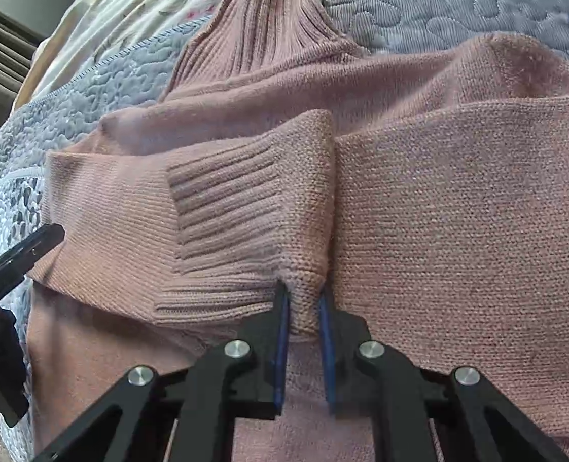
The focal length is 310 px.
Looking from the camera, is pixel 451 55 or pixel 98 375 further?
pixel 98 375

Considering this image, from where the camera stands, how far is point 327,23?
0.534ft

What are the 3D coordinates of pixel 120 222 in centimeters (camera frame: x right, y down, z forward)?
(-12.0, -0.5, 20.4)

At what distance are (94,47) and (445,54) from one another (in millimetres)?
511

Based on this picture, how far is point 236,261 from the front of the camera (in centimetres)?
14.1

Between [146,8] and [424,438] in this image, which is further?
[146,8]

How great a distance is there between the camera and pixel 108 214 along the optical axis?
0.703 ft

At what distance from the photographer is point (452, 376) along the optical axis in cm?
6.4

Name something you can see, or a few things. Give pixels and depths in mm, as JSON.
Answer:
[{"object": "sleeve cuff", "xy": [247, 213], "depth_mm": 140}]

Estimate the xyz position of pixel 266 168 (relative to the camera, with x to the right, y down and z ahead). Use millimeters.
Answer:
(-8, -28, 139)

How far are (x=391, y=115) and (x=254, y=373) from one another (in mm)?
132

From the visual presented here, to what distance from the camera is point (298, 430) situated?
0.126 m

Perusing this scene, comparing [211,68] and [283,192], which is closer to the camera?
[283,192]

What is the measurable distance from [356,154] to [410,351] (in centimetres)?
8.9

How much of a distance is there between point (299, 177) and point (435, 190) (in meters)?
0.057

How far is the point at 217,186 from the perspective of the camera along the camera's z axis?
0.496 ft

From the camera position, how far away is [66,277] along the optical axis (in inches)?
8.35

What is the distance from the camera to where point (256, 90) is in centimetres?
17.3
